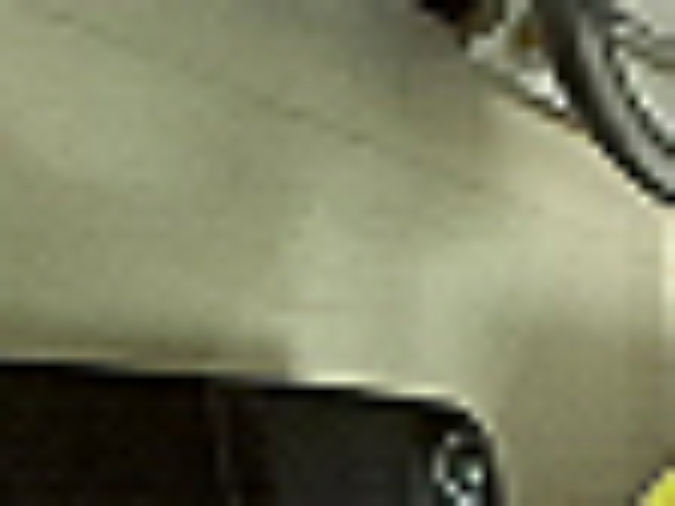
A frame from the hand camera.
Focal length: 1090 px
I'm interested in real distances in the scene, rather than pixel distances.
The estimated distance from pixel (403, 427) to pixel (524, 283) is 0.61 meters.
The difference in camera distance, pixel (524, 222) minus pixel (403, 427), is 0.60 meters.
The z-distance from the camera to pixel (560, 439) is 1.36 meters.
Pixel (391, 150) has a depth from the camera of 1.27 meters.
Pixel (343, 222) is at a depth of 1.20 meters.
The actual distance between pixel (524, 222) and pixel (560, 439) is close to 0.28 meters.
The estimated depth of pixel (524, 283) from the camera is 1.37 meters.
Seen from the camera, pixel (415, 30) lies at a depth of 1.33 meters.
